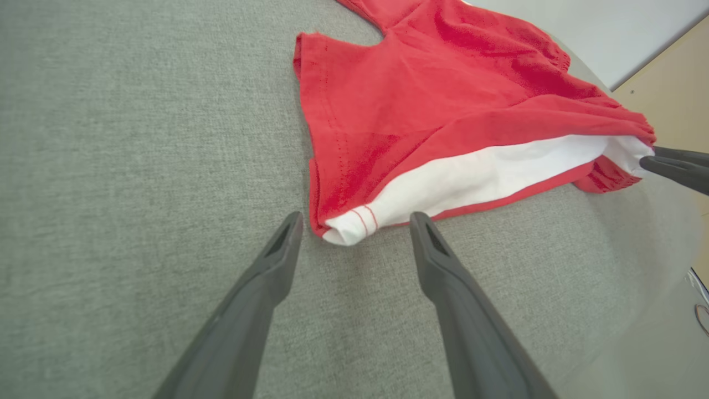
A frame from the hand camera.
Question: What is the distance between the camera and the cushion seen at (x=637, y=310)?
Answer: 20.9 cm.

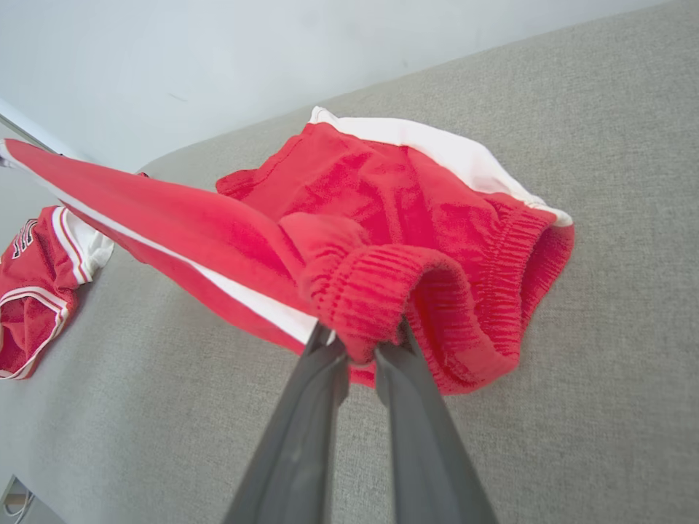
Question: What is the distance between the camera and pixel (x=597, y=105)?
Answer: 20.9 cm.

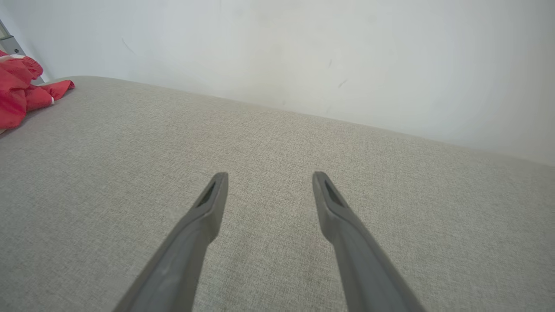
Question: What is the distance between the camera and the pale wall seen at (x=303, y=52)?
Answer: 40.6 cm.

